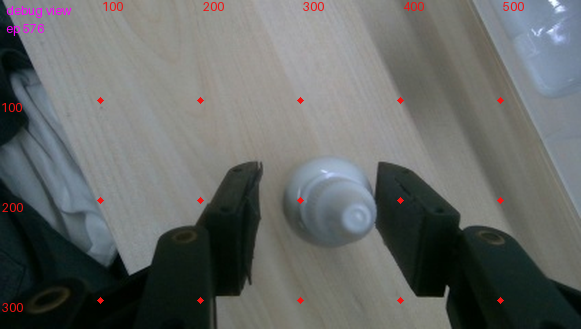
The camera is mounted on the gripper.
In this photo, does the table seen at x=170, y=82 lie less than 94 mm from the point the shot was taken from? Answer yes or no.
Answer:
no
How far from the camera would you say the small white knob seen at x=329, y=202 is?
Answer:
97 mm
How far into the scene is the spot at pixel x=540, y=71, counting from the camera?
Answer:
97 mm
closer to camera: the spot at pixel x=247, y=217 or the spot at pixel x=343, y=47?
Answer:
the spot at pixel x=247, y=217
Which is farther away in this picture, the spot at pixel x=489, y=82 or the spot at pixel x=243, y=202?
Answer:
the spot at pixel x=489, y=82
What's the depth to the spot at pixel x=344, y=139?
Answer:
149 mm
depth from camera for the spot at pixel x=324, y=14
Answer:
150 mm
